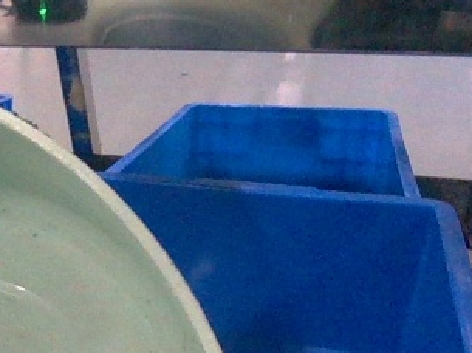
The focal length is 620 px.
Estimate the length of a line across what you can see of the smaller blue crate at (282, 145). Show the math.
Physical span ~ 32.1 cm
Edge pixels: (152, 135), (406, 155)
Apparent span = sqrt((406 - 152)**2 + (155 - 135)**2) = 255 px
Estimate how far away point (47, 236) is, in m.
0.11
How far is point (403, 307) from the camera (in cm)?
58.2
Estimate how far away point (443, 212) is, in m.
0.52
